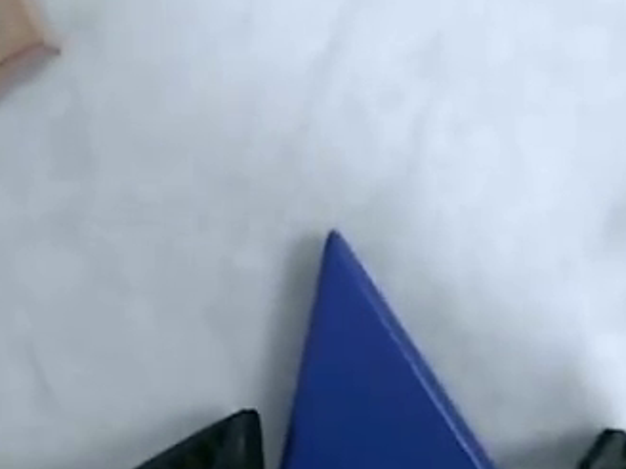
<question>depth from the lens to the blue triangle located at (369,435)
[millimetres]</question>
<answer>120 mm.</answer>
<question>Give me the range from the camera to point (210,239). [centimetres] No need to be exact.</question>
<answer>13 cm.</answer>
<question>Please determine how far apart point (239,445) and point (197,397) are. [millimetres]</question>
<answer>17 mm.</answer>
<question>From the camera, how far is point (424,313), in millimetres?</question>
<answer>128 mm.</answer>
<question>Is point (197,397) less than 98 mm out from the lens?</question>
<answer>No.</answer>
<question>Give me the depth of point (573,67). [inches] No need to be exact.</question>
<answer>5 in.</answer>
